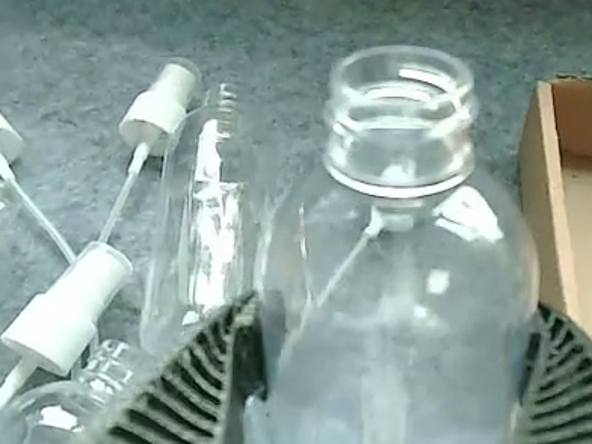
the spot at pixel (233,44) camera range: 0.336m.
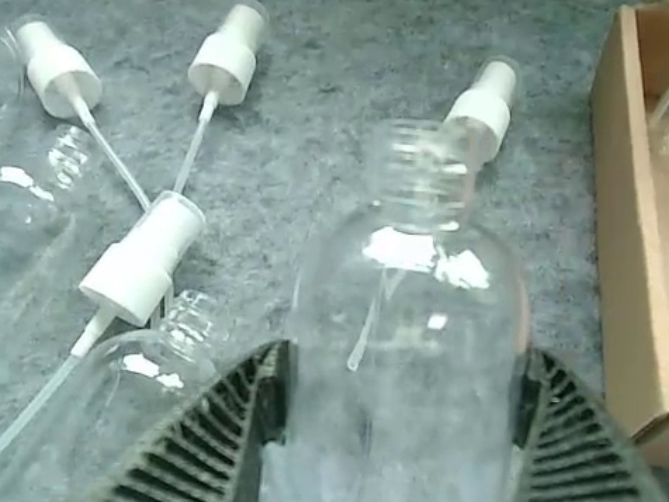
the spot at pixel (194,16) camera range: 0.288m.
